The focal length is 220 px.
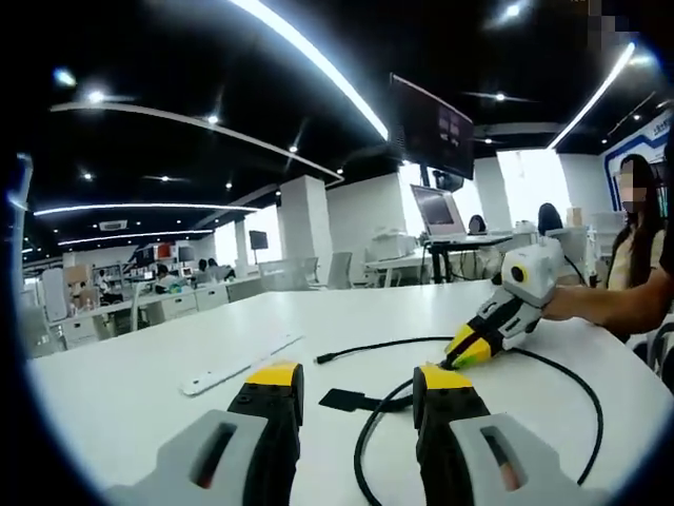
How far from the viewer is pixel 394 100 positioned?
650 millimetres

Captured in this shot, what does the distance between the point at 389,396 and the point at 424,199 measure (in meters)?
0.798

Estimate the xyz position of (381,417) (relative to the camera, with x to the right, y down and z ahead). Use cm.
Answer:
(2.7, 15.4, 17.7)

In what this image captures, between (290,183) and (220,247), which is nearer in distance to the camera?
(290,183)

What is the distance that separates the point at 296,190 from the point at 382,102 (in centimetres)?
233.0

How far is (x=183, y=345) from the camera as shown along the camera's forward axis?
383 millimetres

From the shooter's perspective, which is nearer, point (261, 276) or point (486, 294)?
point (486, 294)

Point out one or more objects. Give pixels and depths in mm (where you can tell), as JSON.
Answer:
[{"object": "flat white strip", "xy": [237, 363], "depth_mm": 314}, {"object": "table", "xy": [116, 402]}, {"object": "strap", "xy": [342, 402], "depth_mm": 212}, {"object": "cable", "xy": [390, 343]}, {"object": "person", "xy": [632, 253]}, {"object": "laptop", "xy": [449, 216], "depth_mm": 921}]

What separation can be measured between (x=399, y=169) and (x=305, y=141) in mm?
2235

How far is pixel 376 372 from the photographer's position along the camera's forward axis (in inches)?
10.55

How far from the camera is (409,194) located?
4.452m

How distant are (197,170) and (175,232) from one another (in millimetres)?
2933

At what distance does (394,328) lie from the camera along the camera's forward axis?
422mm

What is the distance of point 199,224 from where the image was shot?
511.7 cm

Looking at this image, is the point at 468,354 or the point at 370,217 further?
the point at 370,217

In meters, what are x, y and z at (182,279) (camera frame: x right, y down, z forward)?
(-2.074, 0.235, 2.087)

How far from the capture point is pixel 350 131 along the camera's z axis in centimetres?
309.2

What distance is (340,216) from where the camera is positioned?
5.103m
